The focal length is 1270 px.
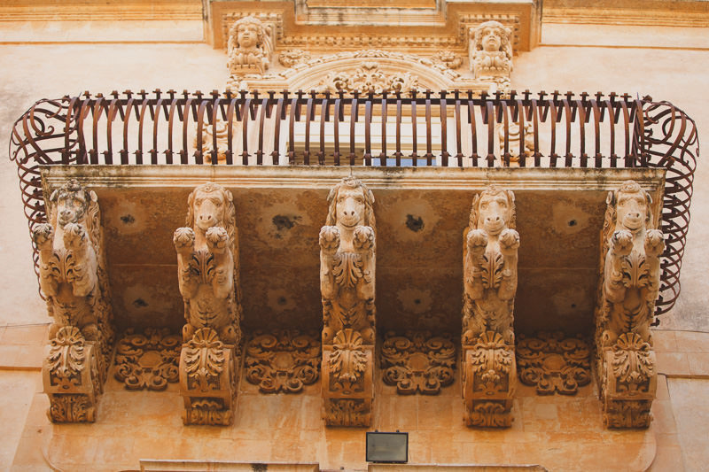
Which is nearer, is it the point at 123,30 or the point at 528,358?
the point at 528,358

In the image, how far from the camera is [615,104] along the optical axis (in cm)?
945

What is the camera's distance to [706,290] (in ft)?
32.2

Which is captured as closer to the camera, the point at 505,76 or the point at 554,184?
the point at 554,184

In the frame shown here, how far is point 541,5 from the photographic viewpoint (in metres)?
12.5

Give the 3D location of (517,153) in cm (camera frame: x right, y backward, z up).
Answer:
(136, -1063, 69)

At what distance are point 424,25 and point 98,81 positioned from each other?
3.20 meters

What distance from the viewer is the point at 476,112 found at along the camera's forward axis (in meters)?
11.3

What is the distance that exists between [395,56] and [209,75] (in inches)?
70.1

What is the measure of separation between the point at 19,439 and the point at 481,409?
3.15 meters

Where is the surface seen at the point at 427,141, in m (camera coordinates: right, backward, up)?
(0.53, -9.16, 0.68)

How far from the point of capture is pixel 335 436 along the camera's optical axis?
28.4ft

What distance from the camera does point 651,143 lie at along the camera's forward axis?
9484 mm

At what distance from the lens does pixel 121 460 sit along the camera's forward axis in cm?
852

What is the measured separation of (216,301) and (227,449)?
100cm

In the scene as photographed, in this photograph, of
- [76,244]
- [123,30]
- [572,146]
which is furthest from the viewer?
[123,30]

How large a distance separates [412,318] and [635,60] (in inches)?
175

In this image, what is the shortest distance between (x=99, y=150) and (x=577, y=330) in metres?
4.36

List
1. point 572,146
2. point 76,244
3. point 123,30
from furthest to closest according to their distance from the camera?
point 123,30 > point 572,146 > point 76,244

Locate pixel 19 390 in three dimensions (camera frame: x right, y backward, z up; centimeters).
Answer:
(-238, -907, -110)

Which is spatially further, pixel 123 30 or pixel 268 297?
pixel 123 30

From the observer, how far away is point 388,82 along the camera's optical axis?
1183 cm

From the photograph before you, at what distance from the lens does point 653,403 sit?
29.2 feet
